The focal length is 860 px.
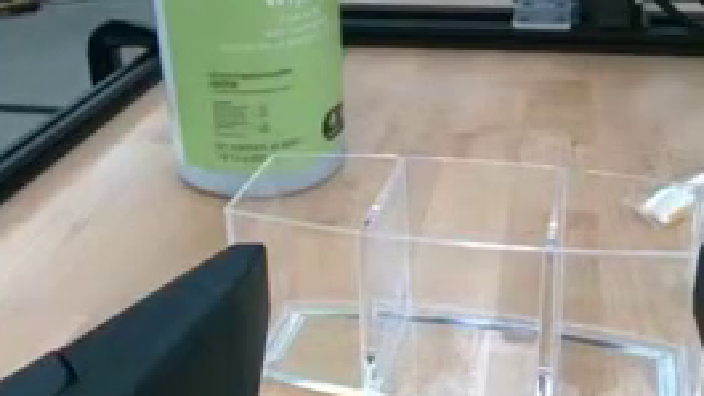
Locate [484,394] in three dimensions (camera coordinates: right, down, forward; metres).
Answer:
(0.056, 0.081, 0.363)

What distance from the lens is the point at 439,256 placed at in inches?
18.05

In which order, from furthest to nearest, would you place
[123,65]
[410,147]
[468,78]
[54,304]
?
[123,65] → [468,78] → [410,147] → [54,304]

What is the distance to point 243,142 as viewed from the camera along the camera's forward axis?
1.664 feet

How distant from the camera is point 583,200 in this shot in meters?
0.499

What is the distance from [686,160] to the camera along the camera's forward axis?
535 mm

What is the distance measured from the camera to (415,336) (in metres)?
0.401

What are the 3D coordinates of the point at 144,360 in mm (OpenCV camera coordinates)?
(-17, 14, 75)

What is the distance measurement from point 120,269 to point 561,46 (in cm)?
43.4

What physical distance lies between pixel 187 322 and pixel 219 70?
414 millimetres

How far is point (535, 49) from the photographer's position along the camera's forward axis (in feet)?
2.415

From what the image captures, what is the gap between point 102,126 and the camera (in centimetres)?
64.9

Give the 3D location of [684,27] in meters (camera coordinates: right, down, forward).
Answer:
(0.281, -0.143, 0.701)

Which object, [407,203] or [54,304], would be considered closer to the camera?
[54,304]

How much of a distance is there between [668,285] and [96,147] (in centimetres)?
39.5

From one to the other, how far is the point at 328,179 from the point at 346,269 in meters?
0.106

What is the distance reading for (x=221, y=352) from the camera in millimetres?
89

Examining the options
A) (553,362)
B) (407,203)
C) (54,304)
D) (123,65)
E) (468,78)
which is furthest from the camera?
(123,65)

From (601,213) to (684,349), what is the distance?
0.392ft

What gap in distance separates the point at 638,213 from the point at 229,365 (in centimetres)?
42.5

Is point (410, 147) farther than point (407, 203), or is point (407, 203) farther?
point (410, 147)

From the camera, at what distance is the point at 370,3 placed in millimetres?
803
